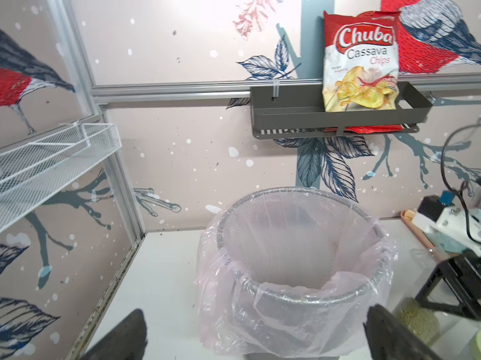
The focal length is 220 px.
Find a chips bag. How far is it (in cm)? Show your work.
Location: (360, 38)
Endpoints: (324, 61), (398, 61)
Size in the image = 398 - 324 = 74 px
Actual size ≈ 16.2 cm
Depth = focal length × actual size / size in the image = 220 × 16.2 / 74 = 48.2 cm
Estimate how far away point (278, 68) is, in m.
0.59
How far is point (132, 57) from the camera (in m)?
0.55
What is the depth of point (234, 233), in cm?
37.4
